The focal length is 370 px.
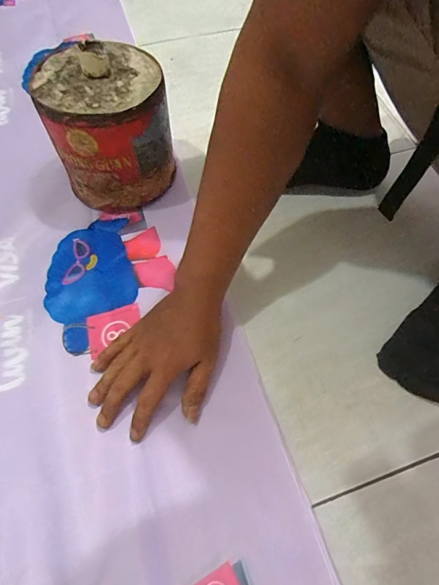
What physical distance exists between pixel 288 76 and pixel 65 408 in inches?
14.93

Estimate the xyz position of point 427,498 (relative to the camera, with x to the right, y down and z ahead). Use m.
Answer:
(0.206, 0.203, 0.365)

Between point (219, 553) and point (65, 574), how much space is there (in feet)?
0.43

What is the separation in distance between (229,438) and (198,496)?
0.06m

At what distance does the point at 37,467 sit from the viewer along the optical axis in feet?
1.22

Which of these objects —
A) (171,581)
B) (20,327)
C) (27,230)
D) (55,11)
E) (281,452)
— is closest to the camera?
(171,581)

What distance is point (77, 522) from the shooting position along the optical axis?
13.78 inches

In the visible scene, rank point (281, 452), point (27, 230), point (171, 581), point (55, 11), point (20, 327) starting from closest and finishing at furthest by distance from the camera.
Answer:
1. point (171, 581)
2. point (281, 452)
3. point (20, 327)
4. point (27, 230)
5. point (55, 11)

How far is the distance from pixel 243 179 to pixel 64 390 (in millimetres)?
288

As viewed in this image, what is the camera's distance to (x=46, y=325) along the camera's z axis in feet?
1.44

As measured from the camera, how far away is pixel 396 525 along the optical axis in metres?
0.35

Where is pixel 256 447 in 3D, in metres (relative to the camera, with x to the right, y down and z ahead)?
(0.039, 0.159, 0.386)

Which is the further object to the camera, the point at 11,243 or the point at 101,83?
the point at 11,243

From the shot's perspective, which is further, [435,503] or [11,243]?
[11,243]

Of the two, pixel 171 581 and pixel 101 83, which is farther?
pixel 101 83

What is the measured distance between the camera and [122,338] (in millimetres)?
408

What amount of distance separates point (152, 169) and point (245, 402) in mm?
312

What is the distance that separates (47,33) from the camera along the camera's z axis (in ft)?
2.59

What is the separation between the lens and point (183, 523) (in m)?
0.35

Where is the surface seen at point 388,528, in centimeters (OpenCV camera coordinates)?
(16.1, 22.3, 35.2)

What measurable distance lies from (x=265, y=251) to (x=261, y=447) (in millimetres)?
241

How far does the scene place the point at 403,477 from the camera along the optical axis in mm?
375

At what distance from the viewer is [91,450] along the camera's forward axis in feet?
1.25
